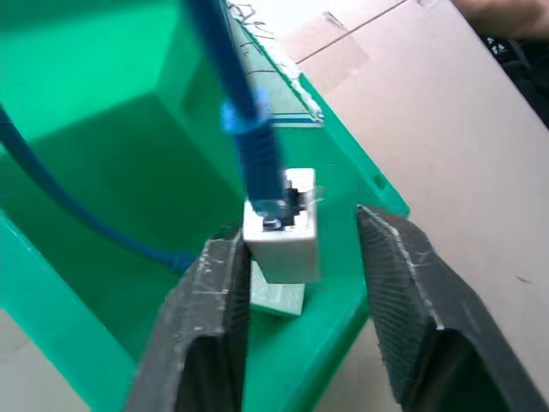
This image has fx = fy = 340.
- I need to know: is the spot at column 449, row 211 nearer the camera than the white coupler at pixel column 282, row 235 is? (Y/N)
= N.
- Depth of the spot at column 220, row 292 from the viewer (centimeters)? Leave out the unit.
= 6.5
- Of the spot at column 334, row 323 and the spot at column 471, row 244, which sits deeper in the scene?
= spot at column 471, row 244
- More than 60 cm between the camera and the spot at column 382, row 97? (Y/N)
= N.
